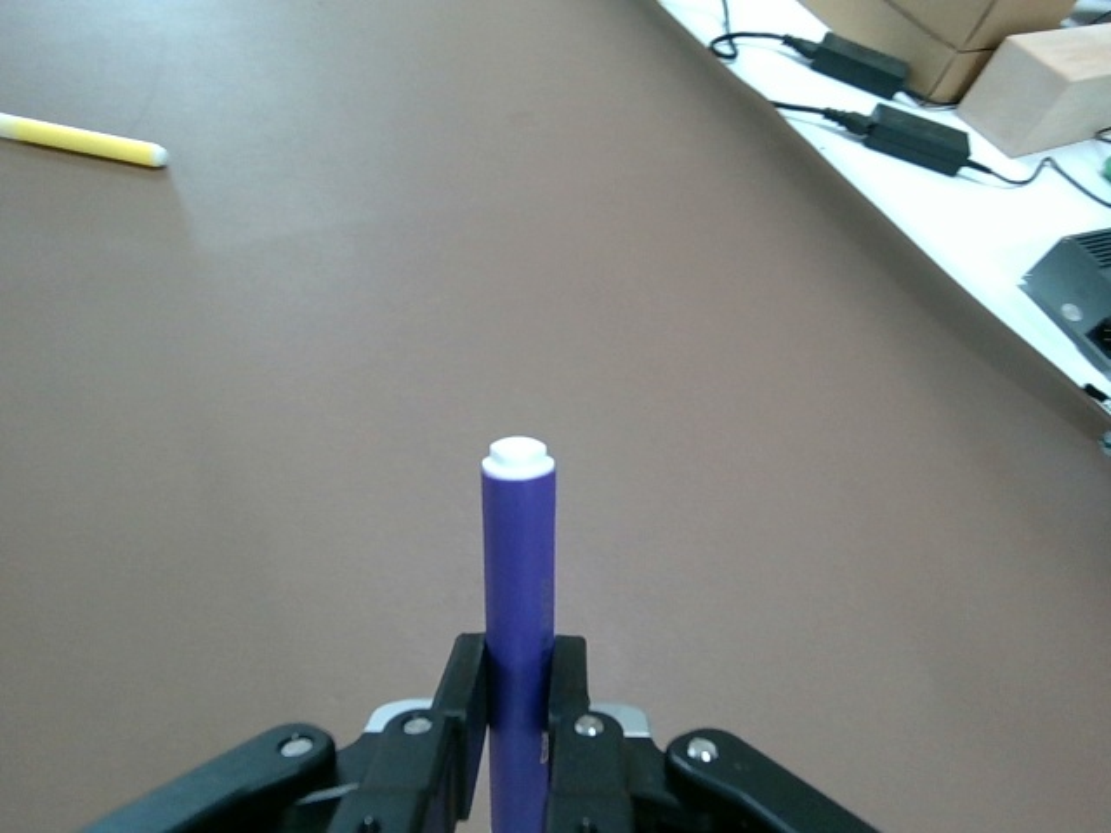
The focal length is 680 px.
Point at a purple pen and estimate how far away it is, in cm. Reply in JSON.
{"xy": [518, 469], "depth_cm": 13.6}
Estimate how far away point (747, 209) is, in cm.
58.7
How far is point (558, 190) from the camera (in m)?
0.558
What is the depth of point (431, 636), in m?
0.337
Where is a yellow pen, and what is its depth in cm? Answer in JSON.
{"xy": [122, 155], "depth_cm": 47.9}
